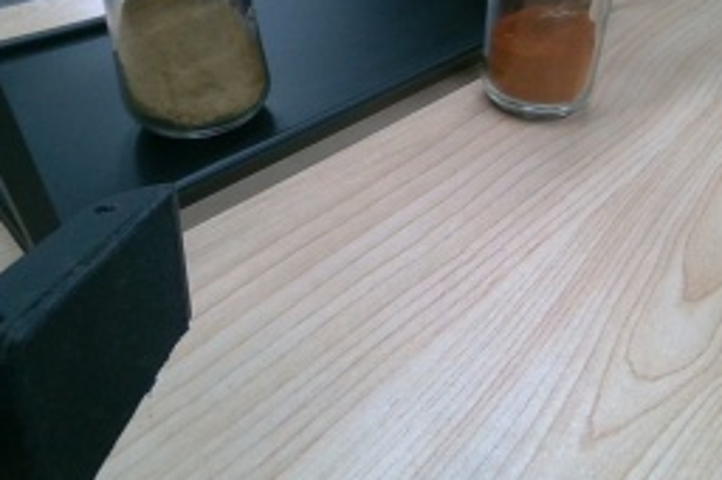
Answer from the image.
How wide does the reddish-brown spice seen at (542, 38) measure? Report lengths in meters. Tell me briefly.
Something like 0.05 metres.
